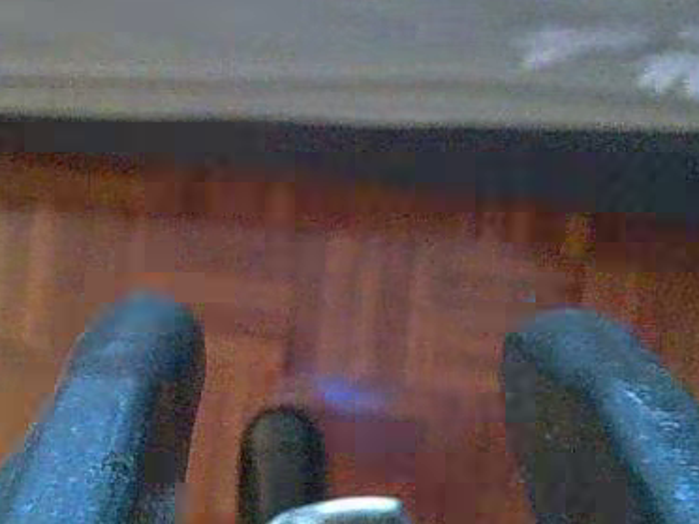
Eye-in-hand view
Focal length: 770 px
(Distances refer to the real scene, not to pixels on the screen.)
Straight-line distance, the point at (463, 70) to the point at (72, 438): 32.9 cm.
The depth of the point at (463, 70) exceeds that of the point at (106, 365) by 29.0 cm.
Judging by eye, the point at (589, 0) is 31.5 cm from the camera.
Between the point at (72, 438) and the point at (371, 320), the one that lies farther from the camera is the point at (371, 320).
Taking depth into account, the point at (72, 419) and the point at (106, 365) are 1.0 cm apart.
The direct distance between the point at (589, 0) and the point at (371, 320) works out to 38.5 cm.
Looking through the camera, the point at (596, 402) is about 7.8 cm away.
